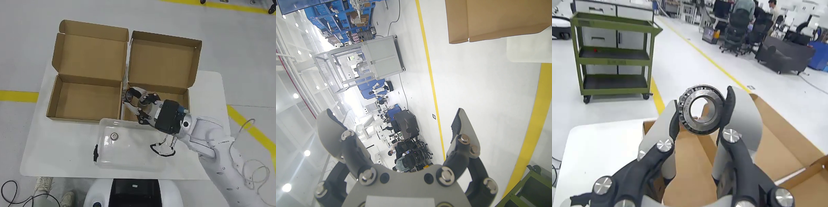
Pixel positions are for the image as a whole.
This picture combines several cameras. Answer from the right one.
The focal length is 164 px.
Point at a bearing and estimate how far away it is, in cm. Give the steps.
Pixel: (685, 112)
Edge pixels: (694, 134), (704, 84)
Apparent span = √((704 − 694)² + (134 − 84)²) = 51 px
Real span ≈ 4.0 cm
Distance from the camera = focal length × real span / apparent span = 164 × 4.0 / 51 = 12.9 cm
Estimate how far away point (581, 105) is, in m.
1.563
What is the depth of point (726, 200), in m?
0.063
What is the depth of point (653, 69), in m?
2.477
